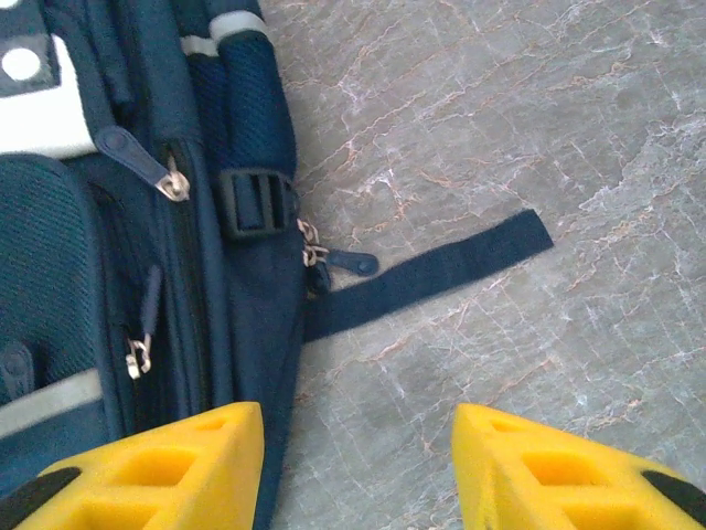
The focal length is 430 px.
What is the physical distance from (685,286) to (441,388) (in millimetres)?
138

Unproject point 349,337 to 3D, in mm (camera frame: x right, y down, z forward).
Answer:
(-5, 43, 244)

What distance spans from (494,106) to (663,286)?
0.14 meters

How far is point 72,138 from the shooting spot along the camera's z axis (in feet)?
0.57

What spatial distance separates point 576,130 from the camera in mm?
250

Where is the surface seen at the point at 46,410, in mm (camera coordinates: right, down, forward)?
(-104, 50, 142)

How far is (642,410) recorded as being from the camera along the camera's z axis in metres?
0.21

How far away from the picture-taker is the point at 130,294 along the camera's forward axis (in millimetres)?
159

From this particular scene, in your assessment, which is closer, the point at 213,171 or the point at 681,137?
the point at 213,171

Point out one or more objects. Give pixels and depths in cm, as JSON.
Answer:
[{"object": "bag", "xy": [66, 276], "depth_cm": 15.3}]

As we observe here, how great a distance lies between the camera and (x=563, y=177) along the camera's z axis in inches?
9.66

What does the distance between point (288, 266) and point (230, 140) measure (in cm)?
6.6

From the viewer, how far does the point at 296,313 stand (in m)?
0.21

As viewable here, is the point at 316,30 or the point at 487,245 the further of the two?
the point at 316,30

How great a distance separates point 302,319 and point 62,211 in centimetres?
11.5

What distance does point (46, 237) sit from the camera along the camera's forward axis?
156mm

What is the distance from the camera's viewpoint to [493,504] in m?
0.07
